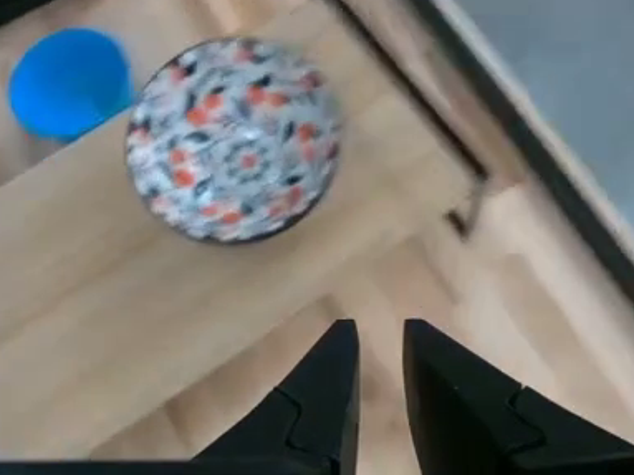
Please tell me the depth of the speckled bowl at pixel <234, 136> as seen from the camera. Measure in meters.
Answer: 0.349 m
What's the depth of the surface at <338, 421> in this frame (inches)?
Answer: 2.6 in
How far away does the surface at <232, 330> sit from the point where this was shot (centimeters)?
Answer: 34.8 cm
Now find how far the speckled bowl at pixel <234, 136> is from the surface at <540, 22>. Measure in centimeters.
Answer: 152.9 cm
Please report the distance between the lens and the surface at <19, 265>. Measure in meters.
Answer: 0.375 m
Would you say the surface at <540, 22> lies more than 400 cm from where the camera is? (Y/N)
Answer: N
